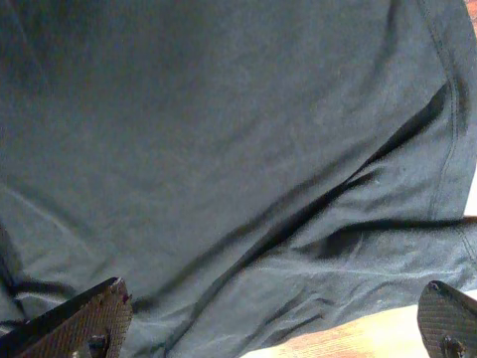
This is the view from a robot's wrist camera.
how far in front of the tool tip is the cloth at 221,145, along the approach
Measure in inches. Digits only. 8.3
Horizontally speaking, is the cloth at 221,145 right of the tool tip? Reply YES or NO. NO
